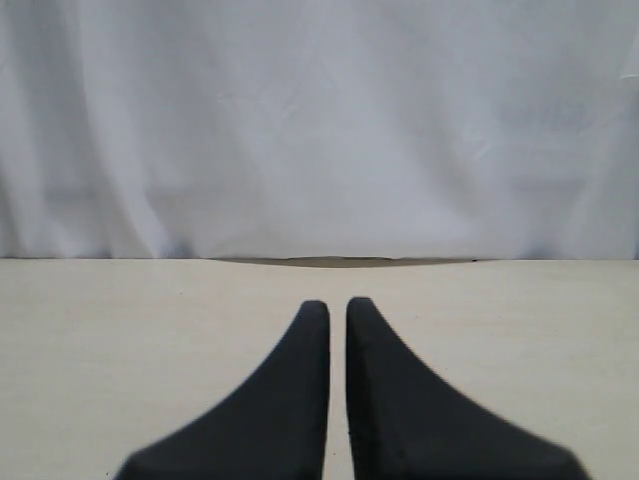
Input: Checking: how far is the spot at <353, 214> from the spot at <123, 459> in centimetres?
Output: 41.5
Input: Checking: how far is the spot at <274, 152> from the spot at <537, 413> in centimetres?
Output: 43.3
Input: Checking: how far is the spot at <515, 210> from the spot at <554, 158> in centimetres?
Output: 8.3
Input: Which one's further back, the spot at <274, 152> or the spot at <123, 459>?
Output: spot at <274, 152>
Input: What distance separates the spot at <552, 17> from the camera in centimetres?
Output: 58.2
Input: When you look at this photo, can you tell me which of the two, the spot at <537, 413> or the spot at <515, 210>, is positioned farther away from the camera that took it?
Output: spot at <515, 210>
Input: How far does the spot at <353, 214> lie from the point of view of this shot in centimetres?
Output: 69.6
